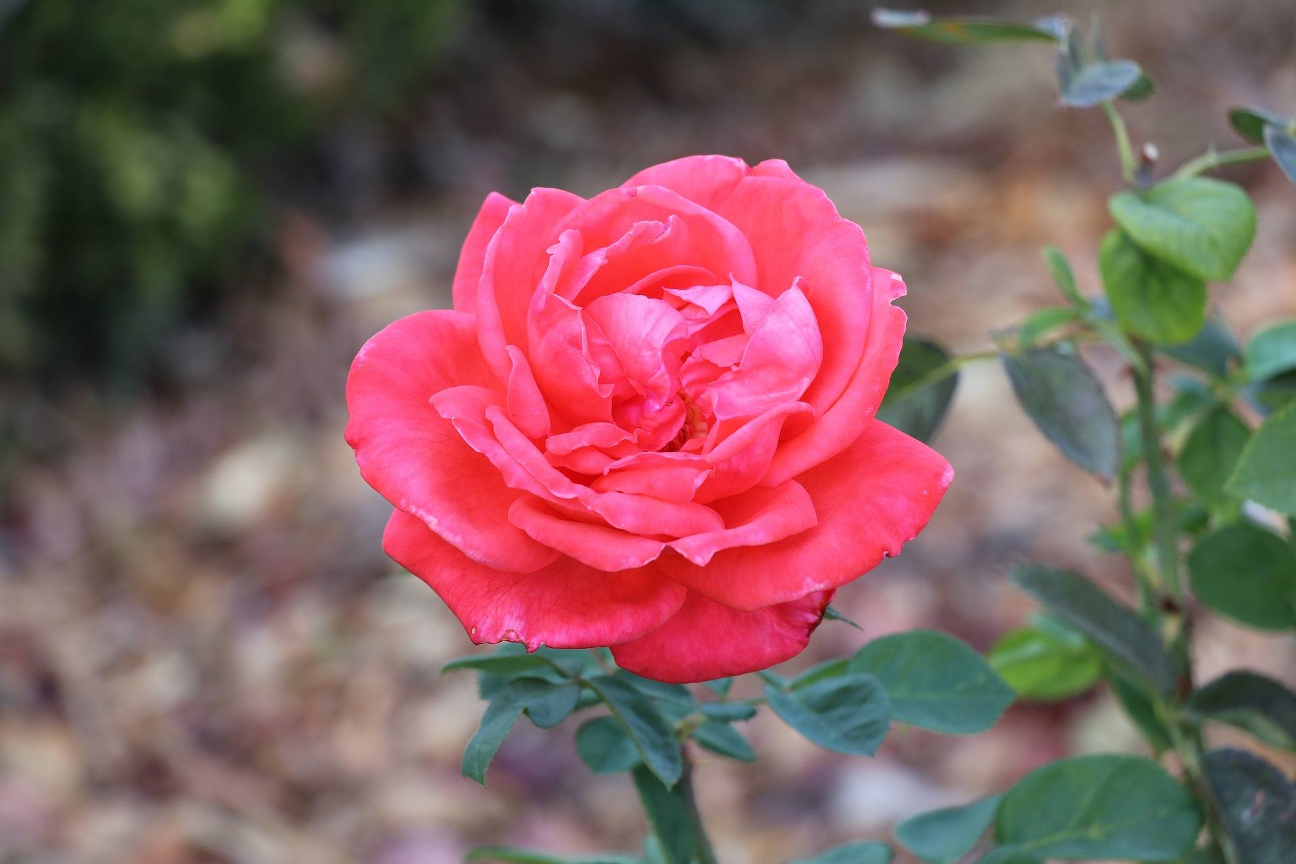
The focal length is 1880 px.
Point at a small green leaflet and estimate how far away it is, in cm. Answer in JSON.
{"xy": [935, 682], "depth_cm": 34.9}
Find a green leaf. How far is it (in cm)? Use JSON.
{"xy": [962, 29], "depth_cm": 36.3}
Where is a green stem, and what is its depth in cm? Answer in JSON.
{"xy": [1156, 477], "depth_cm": 36.6}
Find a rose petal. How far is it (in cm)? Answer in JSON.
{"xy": [535, 593], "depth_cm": 29.6}
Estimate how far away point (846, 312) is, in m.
0.302
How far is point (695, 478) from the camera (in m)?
0.292
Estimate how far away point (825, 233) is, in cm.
30.8
